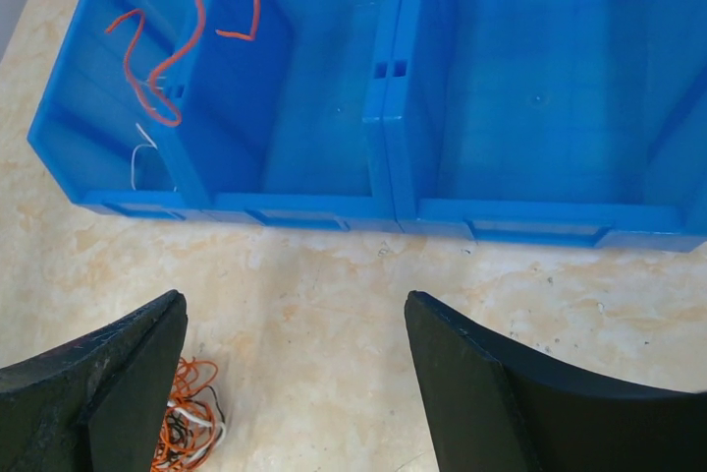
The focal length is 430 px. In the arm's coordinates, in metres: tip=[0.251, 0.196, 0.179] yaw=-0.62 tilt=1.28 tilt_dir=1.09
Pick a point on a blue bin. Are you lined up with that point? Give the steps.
Blue bin: at (555, 103)
Where the gripper would land if it went straight down: (400, 351)
Error right in the picture: about 0.124 m
Error up in the picture: about 0.164 m
Picture right, in the arm's axes = (cos(yaw), sin(yaw)) = (cos(-0.62), sin(-0.62)) = (0.814, -0.581)
Picture up, in the arm's axes = (-sin(yaw), cos(yaw)) = (0.581, 0.814)
Move = error right * picture right + error up * picture up = 0.124 * (0.814, -0.581) + 0.164 * (0.581, 0.814) = (0.196, 0.061) m
Goal = tip + move = (0.251, 0.196) + (0.196, 0.061) = (0.447, 0.257) m
Length of the move = sqrt(0.196^2 + 0.061^2) = 0.205 m
Lined up (within 0.02 m)? 0.205 >= 0.02, so no
